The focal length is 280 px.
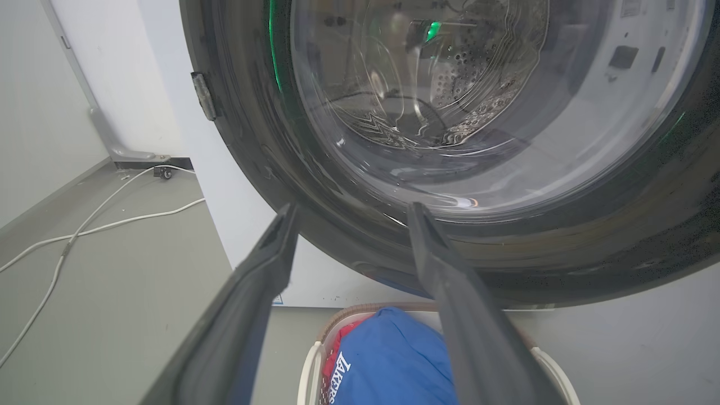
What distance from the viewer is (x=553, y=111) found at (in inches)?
12.88

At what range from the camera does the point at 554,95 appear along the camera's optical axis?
319mm

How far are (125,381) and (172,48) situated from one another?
55.9 centimetres

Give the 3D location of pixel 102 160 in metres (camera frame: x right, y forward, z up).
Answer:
(-0.931, 0.969, 0.125)

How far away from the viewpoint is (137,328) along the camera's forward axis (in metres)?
0.542

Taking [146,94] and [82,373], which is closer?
[82,373]

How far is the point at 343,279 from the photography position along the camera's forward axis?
483 millimetres

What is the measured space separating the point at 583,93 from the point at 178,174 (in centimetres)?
119.6

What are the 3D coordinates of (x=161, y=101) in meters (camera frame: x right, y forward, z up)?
(-0.653, 0.900, 0.310)

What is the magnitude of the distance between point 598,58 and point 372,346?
1.430 ft

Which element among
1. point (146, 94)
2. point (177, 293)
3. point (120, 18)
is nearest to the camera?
point (177, 293)

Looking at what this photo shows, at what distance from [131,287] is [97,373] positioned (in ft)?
0.654

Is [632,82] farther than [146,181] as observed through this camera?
No

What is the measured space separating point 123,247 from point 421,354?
812 mm

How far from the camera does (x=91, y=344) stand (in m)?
0.513

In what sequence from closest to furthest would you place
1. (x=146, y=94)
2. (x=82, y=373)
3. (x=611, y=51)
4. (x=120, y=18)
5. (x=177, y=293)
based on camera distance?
(x=611, y=51)
(x=82, y=373)
(x=177, y=293)
(x=120, y=18)
(x=146, y=94)

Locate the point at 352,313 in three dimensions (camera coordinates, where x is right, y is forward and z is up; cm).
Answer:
(-0.9, 40.5, -17.5)

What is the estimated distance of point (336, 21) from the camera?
29.1 centimetres

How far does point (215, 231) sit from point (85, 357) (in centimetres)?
37.1

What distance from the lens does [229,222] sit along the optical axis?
416 mm

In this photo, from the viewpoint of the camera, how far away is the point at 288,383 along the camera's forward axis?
0.459m

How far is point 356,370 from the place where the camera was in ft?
1.167

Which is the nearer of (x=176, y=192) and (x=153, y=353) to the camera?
(x=153, y=353)
